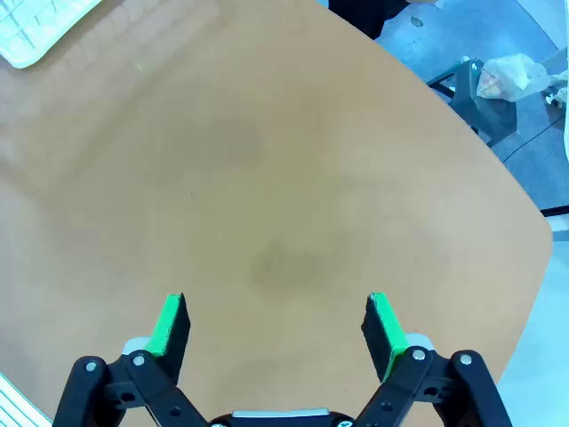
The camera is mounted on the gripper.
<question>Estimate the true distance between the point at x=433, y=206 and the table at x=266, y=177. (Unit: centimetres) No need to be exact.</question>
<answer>19 cm</answer>
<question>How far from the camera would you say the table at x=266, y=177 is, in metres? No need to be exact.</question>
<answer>0.31 m</answer>
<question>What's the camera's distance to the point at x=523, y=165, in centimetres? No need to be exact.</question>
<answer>127 cm</answer>
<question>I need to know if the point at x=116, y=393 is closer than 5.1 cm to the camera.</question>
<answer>no</answer>
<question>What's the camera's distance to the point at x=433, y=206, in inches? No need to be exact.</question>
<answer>13 in</answer>
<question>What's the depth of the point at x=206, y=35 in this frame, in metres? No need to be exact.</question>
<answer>0.32 m</answer>
